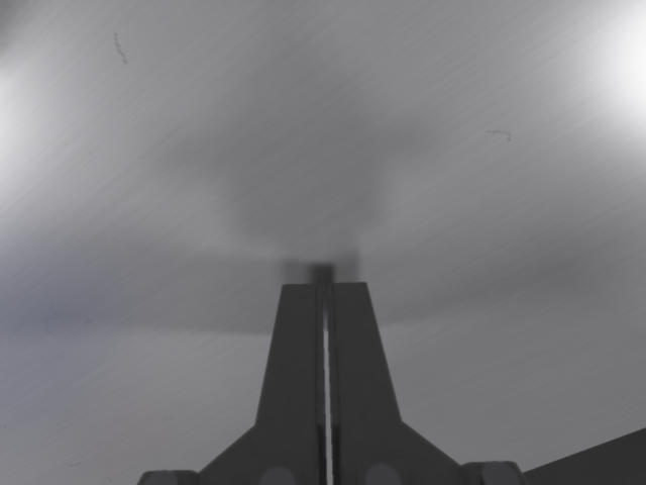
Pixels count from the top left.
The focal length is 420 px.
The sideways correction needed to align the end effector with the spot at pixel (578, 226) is 0.06 m right.
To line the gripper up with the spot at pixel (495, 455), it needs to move 0.06 m right.
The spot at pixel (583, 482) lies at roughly 0.39 m from the camera.
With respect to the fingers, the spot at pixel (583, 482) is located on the right.
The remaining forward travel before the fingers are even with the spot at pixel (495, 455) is 0.01 m.
